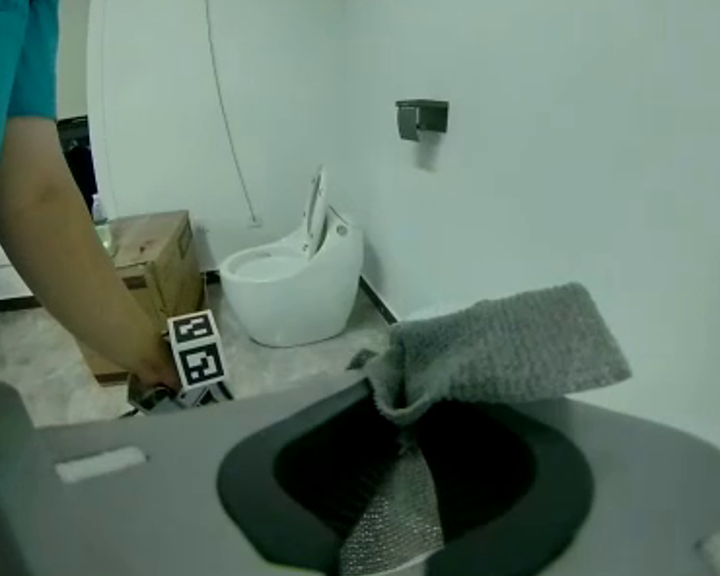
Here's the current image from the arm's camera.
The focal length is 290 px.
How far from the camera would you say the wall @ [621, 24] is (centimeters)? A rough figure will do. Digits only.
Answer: 25
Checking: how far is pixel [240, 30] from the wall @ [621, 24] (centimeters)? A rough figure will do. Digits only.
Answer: 185
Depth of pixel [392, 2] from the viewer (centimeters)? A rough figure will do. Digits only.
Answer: 86
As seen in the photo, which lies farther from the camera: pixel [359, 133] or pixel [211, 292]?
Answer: pixel [211, 292]
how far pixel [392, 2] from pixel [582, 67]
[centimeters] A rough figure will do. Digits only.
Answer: 96
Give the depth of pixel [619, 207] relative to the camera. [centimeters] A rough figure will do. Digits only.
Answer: 39
